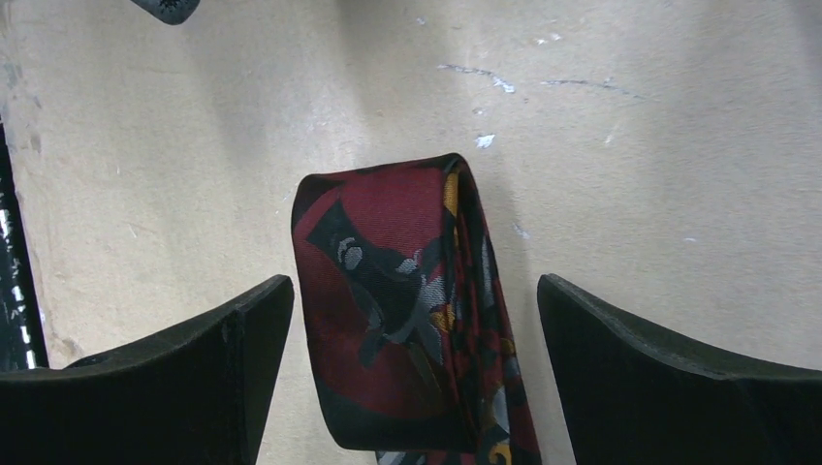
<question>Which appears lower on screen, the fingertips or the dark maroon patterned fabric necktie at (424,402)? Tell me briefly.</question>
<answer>In the image, the dark maroon patterned fabric necktie at (424,402) appears lower than the fingertips.</answer>
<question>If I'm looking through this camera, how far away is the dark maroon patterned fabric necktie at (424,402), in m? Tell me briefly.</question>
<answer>Estimated at 0.118 m.</answer>
